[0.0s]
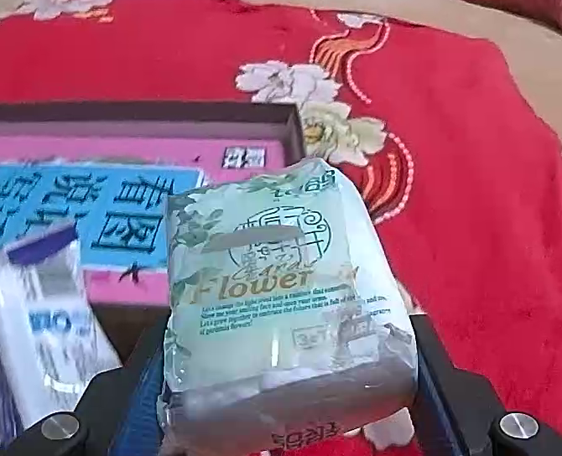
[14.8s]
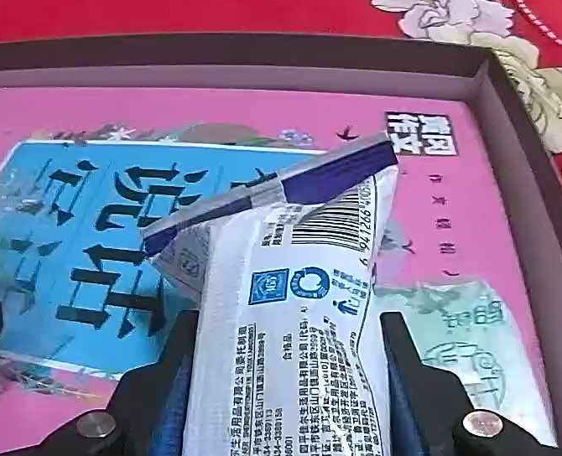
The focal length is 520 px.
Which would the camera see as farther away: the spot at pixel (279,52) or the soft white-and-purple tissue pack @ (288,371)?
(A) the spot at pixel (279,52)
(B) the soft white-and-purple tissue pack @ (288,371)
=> A
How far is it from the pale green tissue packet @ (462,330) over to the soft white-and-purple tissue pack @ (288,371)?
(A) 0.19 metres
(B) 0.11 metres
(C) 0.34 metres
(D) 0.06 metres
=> D
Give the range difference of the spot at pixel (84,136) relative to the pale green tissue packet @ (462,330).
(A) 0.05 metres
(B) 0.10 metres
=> B
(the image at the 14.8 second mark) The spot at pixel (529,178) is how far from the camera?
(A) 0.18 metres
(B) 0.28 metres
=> A
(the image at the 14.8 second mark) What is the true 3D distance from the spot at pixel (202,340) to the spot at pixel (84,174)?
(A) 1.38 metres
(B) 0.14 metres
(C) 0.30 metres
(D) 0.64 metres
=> B
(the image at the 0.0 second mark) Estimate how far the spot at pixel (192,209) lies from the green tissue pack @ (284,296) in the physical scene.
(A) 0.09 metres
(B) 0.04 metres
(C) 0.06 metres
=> B
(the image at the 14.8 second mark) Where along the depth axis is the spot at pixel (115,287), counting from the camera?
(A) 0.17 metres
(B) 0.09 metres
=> A
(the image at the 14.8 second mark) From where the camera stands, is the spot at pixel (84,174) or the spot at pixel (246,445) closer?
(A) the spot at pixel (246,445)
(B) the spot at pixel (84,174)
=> A
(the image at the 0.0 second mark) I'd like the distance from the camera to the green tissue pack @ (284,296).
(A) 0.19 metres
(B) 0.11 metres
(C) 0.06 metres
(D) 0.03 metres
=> B
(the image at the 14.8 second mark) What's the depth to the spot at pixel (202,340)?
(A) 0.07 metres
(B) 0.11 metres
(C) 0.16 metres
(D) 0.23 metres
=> B
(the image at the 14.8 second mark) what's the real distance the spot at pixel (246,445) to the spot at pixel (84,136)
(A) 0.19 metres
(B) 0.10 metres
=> A
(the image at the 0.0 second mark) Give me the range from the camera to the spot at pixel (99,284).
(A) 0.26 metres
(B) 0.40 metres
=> A
